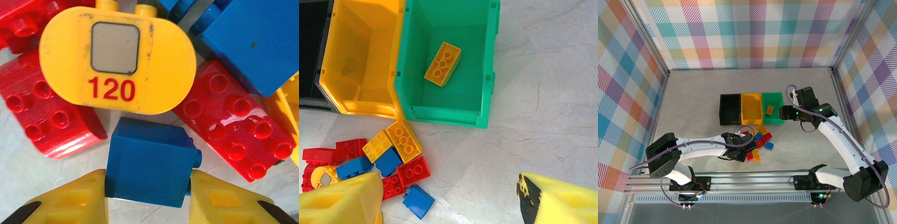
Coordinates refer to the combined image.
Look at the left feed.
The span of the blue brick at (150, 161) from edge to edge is 1.5 inches.
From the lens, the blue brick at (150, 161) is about 3.2 inches away.
